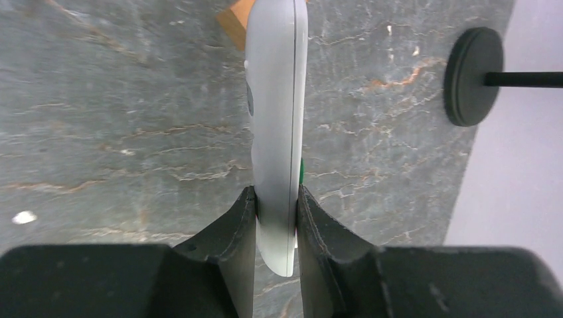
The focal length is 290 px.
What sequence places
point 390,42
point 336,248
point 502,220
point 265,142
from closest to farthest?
1. point 336,248
2. point 265,142
3. point 390,42
4. point 502,220

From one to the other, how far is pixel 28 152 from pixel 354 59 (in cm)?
22.3

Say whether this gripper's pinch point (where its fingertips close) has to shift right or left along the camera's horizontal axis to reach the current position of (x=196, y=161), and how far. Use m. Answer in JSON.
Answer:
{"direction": "left", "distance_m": 0.051}

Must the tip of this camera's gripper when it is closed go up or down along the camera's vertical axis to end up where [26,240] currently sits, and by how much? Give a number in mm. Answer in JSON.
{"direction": "down", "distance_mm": 23}

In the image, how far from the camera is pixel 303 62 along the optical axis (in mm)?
90

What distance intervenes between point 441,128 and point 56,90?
364mm

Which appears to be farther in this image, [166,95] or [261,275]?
[261,275]

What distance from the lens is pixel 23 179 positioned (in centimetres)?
13.6

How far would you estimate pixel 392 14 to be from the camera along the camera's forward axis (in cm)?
25.1

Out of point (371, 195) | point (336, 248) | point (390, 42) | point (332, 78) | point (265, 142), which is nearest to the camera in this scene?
point (336, 248)

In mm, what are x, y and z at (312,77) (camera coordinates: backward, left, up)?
(-218, -25, 63)

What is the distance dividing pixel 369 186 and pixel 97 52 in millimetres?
245

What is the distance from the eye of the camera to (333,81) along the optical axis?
0.23m

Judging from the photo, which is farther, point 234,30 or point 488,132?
point 488,132

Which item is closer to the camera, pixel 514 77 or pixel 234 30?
pixel 234 30

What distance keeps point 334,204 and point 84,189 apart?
0.630 ft

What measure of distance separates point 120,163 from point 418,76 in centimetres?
28.0

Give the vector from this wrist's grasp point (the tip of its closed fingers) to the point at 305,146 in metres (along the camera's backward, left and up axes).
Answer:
(-0.079, -0.021, 0.027)

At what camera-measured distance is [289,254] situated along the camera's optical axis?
0.14 meters

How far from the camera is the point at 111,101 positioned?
0.489 feet

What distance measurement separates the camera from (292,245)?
132 millimetres

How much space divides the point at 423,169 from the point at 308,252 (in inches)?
11.63

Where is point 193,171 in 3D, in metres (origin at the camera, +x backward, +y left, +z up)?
(-0.182, 0.055, -0.008)

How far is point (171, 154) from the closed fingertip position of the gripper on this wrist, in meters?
0.07

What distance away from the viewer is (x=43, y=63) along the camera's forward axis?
0.430 feet

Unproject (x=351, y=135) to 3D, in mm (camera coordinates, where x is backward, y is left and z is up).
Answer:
(-256, -64, 21)

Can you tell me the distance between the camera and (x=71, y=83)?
0.14 meters
